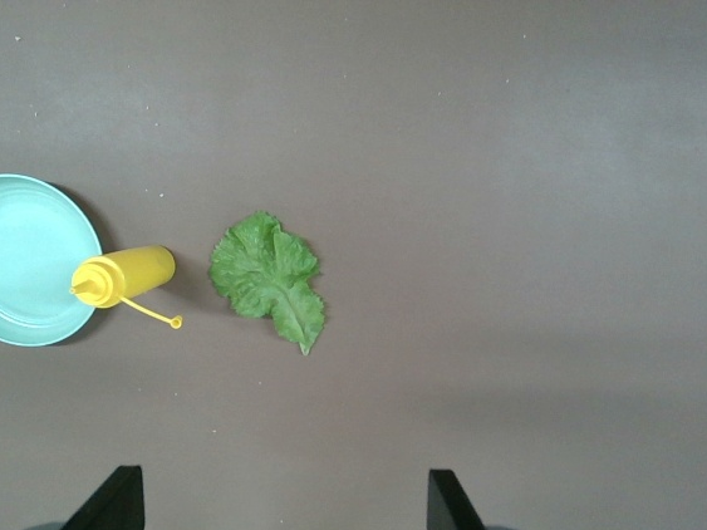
tool tip to the yellow squeeze bottle, distance please
(in inches) Format: JSON
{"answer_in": 12.8}

Looking at this frame, how far are the fingertips from the green lettuce leaf? (in inches) Format: JSON
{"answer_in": 16.0}

